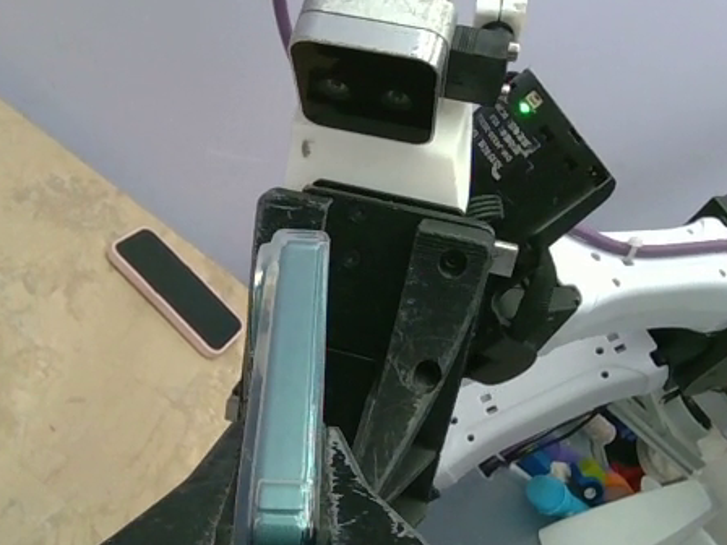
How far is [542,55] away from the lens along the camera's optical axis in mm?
682

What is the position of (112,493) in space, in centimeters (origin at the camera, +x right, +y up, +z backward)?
(-18.8, -16.6, -50.1)

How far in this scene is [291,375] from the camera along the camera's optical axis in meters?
0.104

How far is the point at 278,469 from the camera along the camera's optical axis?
0.094 meters

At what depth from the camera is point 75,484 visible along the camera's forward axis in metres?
0.485

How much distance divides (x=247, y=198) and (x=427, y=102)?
1.941ft

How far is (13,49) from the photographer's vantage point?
0.706m

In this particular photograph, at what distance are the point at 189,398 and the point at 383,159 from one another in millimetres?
461

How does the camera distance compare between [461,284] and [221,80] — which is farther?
[221,80]

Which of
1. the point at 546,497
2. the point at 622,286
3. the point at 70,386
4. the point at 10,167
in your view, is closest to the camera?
the point at 622,286

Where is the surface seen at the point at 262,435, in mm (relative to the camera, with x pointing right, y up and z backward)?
(-14, -23, -97)

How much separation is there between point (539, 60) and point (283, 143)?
0.265m

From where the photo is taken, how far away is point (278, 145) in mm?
742

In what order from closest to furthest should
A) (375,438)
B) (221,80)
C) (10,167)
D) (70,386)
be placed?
(375,438), (70,386), (10,167), (221,80)

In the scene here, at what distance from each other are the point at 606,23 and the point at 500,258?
0.530m

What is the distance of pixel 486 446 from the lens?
20.56 inches

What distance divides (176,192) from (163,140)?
0.059 meters

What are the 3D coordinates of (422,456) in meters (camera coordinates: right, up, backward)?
(0.019, -0.059, -0.221)

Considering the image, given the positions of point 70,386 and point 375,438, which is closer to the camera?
point 375,438

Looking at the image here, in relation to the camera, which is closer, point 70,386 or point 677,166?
point 70,386

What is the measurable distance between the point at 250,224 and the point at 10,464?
395 millimetres

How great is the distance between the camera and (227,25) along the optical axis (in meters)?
0.683

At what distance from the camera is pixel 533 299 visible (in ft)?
1.108
